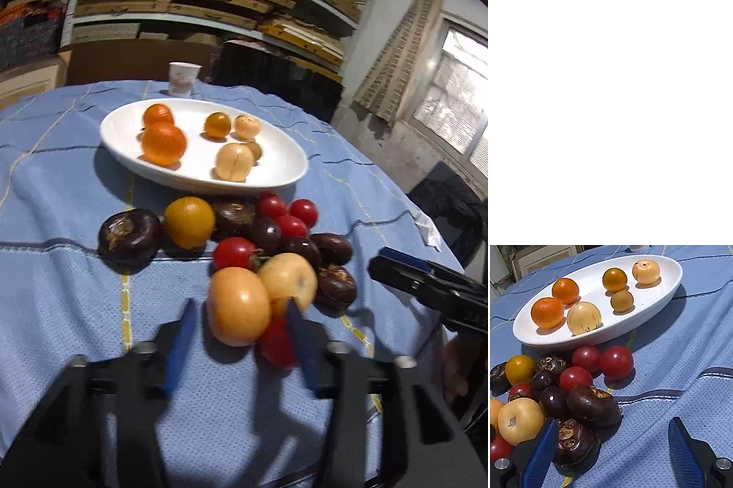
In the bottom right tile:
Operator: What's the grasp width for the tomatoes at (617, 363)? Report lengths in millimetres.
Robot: 30 millimetres
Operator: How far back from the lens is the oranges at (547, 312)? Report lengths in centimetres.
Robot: 27.4 centimetres
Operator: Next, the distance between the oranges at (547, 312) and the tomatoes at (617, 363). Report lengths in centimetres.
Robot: 14.7 centimetres
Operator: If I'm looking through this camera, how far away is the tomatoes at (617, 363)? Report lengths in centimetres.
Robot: 18.3 centimetres
